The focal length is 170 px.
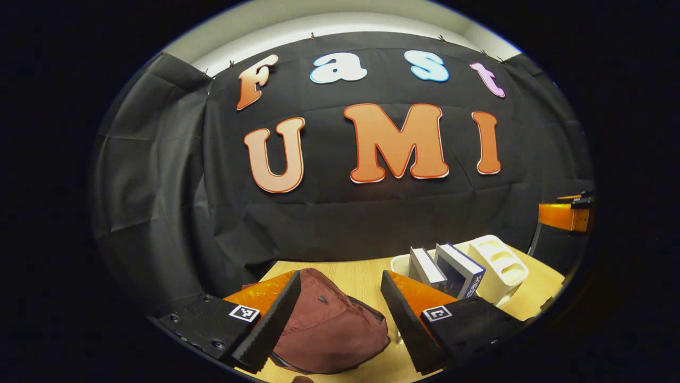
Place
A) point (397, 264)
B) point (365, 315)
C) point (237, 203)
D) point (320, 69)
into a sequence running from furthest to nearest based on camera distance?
point (237, 203) → point (320, 69) → point (397, 264) → point (365, 315)

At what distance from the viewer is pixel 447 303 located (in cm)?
6.8

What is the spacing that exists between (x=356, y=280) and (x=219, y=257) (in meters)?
0.577

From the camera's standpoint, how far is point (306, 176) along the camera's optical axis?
23.09 inches

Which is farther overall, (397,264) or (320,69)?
(320,69)

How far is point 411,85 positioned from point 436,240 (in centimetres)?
69.1

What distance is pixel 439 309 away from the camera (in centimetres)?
6.1

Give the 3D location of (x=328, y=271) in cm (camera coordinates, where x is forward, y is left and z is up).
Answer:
(61.0, 4.5, -34.4)

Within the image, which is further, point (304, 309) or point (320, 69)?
point (320, 69)

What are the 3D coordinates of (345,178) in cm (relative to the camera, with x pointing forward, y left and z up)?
(57.4, -1.9, 6.1)

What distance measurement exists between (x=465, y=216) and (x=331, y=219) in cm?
53.3

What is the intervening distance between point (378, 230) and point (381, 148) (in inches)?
13.17

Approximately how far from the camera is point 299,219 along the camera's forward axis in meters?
0.628

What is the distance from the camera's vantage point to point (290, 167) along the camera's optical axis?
58.3 cm

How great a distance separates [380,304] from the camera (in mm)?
398

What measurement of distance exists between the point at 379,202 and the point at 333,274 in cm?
35.5

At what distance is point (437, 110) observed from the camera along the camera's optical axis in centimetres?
45.6

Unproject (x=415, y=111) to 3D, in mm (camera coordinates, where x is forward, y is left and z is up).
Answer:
(477, -259, 321)

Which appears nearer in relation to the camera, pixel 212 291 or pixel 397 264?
pixel 397 264

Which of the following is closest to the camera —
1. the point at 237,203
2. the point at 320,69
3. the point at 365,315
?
the point at 365,315

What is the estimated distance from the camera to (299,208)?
2.021 feet

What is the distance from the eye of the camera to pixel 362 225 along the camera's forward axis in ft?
2.014

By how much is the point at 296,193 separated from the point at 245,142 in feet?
1.078
